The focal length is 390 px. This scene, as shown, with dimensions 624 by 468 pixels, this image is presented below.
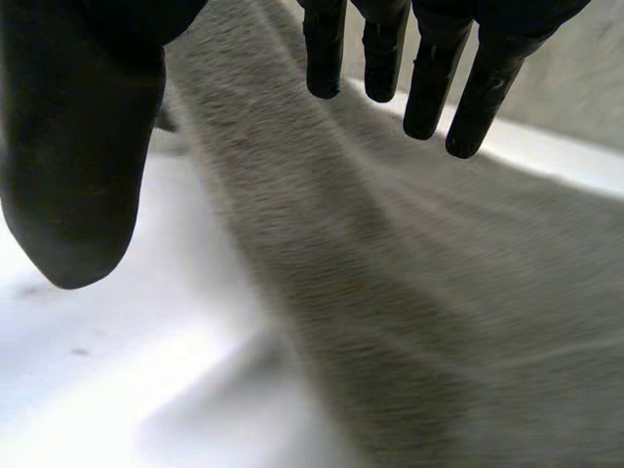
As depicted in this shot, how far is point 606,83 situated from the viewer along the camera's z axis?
1.769ft

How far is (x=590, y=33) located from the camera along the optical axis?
20.93 inches

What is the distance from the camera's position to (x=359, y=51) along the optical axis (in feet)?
2.500

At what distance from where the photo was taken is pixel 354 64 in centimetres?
78.0

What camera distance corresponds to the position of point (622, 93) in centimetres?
53.3

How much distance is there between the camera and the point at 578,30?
53.9 centimetres

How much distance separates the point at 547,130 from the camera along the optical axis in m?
0.604

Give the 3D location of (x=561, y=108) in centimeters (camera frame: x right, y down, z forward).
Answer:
(38.8, -18.8, 58.4)

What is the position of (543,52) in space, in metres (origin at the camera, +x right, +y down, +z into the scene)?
(0.354, -0.269, 0.572)

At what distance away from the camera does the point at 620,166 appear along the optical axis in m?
0.518

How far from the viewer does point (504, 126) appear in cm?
61.5

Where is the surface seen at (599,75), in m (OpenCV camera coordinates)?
(0.414, -0.221, 0.541)
